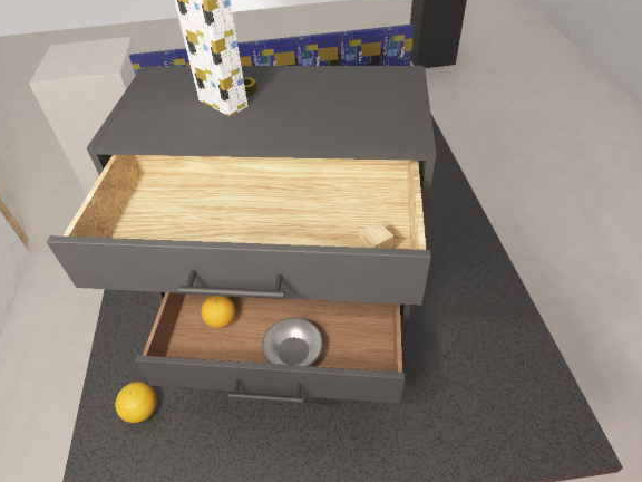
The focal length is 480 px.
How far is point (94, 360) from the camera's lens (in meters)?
1.142

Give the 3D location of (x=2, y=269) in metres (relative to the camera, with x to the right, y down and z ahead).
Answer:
(-1.600, 0.143, 2.395)

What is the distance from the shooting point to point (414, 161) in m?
0.732

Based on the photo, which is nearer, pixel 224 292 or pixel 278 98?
pixel 224 292

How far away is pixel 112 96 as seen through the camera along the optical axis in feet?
7.491

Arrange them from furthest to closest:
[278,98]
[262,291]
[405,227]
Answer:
[278,98] > [405,227] > [262,291]

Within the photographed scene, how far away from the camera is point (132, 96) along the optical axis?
32.79 inches

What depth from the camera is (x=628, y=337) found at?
220.6 centimetres

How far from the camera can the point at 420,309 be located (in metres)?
1.209

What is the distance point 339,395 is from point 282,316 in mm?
223

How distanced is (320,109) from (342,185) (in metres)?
0.131

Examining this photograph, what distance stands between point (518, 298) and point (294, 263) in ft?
2.676

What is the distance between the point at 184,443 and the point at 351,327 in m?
0.423

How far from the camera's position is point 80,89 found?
2237 millimetres

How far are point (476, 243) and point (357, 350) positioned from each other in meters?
0.550

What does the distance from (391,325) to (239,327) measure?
1.070ft

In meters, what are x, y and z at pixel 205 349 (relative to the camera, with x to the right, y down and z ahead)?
(-0.240, 0.226, 1.005)

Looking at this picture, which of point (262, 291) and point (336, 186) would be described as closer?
point (262, 291)

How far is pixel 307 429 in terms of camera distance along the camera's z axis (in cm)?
101.7

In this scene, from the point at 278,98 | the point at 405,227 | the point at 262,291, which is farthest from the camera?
the point at 278,98

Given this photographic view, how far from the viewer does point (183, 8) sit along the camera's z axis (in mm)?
690

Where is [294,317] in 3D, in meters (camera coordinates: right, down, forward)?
(-0.057, 0.166, 1.052)
